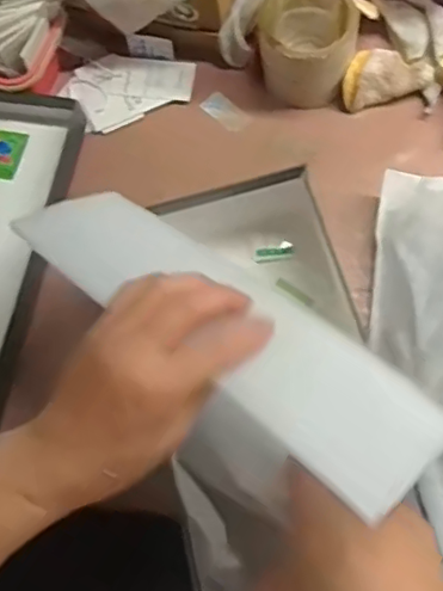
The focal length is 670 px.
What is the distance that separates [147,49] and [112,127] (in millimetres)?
86

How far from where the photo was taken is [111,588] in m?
0.515

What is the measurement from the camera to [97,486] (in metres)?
0.358

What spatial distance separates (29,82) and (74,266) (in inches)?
8.93

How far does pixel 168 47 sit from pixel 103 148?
0.402 feet

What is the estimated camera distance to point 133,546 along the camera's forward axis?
0.519 metres

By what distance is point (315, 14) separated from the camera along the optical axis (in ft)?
1.763

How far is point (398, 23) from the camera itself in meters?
0.618

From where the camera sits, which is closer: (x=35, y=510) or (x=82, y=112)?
(x=35, y=510)

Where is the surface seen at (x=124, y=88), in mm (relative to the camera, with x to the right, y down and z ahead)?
(-94, -202, 649)

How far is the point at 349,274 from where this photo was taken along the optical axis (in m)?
0.584

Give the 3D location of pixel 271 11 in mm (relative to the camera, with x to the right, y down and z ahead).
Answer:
(45, -257, 582)

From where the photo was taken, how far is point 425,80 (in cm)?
60.1

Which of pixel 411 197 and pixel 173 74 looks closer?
pixel 411 197

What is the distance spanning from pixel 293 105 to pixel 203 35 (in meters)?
0.110

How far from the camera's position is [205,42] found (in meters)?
0.637

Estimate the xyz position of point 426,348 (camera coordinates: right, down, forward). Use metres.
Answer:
(0.156, 0.039, 0.501)

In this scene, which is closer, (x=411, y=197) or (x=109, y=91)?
(x=411, y=197)

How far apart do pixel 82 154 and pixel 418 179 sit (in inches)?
12.30

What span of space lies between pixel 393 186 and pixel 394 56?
13.3cm

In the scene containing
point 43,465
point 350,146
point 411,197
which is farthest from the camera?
point 350,146

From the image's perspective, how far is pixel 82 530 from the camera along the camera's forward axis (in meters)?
0.513

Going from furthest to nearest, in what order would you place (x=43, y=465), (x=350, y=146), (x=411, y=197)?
(x=350, y=146) > (x=411, y=197) > (x=43, y=465)
